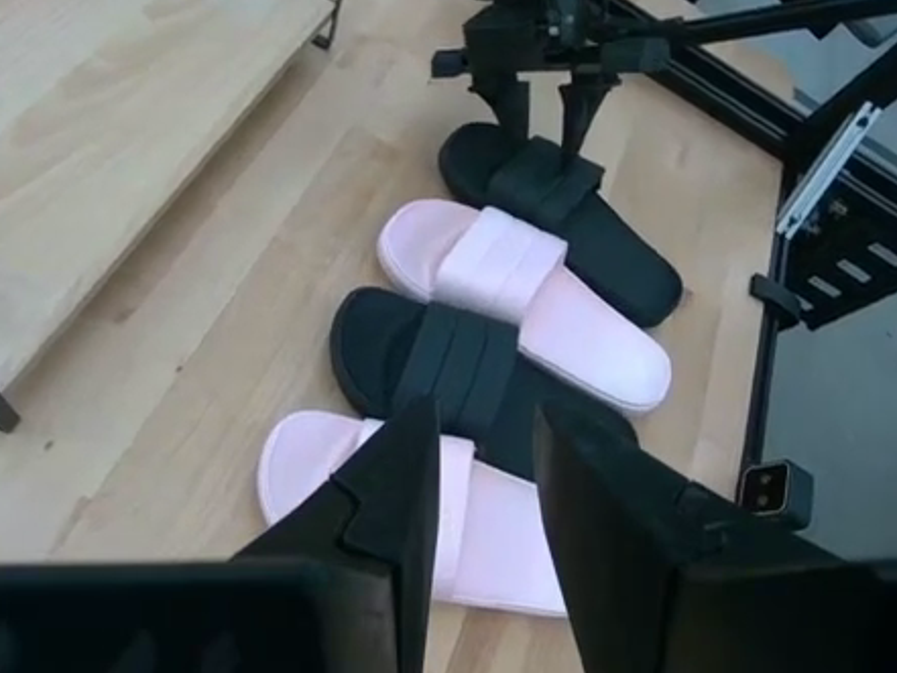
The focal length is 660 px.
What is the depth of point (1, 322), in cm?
36.1
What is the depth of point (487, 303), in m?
0.467
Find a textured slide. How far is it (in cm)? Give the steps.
Location: (466, 259)
Endpoints: (394, 218), (670, 370)
Apparent size = sqrt((670 - 394)^2 + (370 - 218)^2) = 315 px
True size: about 24.7 cm
Depth = focal length * true size / apparent size = 660 * 24.7 / 315 = 51.8 cm
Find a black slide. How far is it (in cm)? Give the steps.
Location: (613, 259)
Endpoints: (455, 132), (683, 292)
Apparent size = sqrt((683 - 455)^2 + (292 - 132)^2) = 279 px
True size: about 24.0 cm
Depth = focal length * true size / apparent size = 660 * 24.0 / 279 = 56.8 cm
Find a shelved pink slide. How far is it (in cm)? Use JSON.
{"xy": [495, 572], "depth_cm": 41.1}
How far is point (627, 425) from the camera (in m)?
0.494
